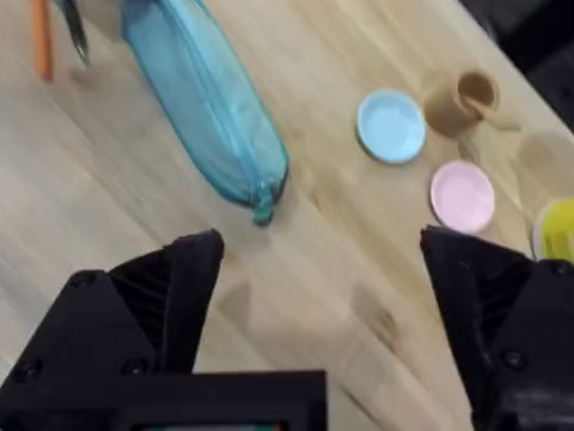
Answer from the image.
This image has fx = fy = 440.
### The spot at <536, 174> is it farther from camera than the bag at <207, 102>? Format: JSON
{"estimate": true}

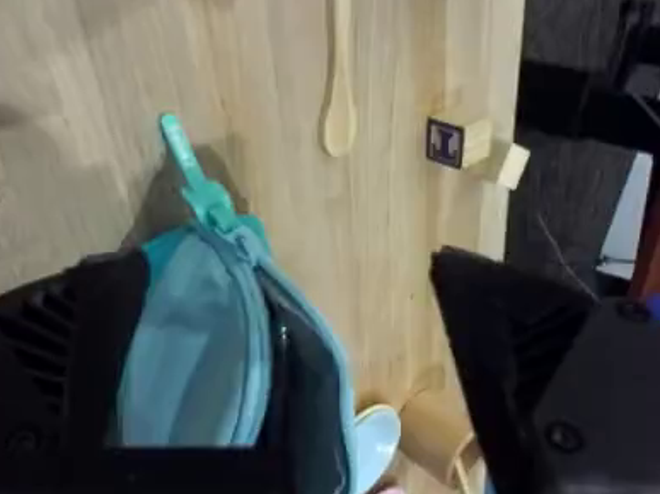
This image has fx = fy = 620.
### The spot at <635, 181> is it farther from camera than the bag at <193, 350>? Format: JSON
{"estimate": true}

